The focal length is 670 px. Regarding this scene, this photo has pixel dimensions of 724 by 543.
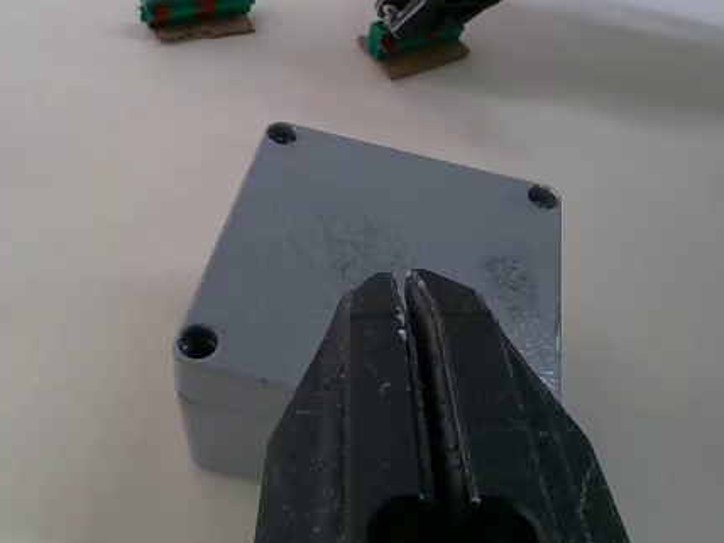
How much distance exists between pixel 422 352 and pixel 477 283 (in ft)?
0.23

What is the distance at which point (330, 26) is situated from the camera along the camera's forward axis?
0.971ft

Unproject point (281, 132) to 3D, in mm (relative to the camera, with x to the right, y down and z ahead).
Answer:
(-20, -35, 167)

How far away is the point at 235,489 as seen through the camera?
172 millimetres

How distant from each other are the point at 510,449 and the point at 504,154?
21.0 cm

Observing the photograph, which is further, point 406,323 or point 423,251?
point 423,251

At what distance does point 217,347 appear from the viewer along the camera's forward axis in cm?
13.0

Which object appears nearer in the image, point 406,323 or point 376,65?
point 406,323

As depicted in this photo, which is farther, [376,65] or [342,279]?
[376,65]

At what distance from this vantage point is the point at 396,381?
6.8cm

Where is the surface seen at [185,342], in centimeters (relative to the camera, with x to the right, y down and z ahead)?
(-3.4, 1.4, 13.0)

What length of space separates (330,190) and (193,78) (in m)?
0.14

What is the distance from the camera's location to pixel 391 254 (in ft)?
0.48

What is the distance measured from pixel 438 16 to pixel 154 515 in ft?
0.69

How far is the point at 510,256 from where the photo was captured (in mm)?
152

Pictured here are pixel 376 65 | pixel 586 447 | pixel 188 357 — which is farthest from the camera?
pixel 376 65

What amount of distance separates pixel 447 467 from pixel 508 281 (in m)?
0.09

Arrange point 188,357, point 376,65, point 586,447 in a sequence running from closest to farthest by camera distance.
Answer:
point 586,447, point 188,357, point 376,65

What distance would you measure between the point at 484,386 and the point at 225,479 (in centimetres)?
12.4

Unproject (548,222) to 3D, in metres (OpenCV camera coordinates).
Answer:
(0.045, -0.012, 0.161)

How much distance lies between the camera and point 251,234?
0.15 m

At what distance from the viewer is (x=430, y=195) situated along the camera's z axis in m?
0.16

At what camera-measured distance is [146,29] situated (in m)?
0.28
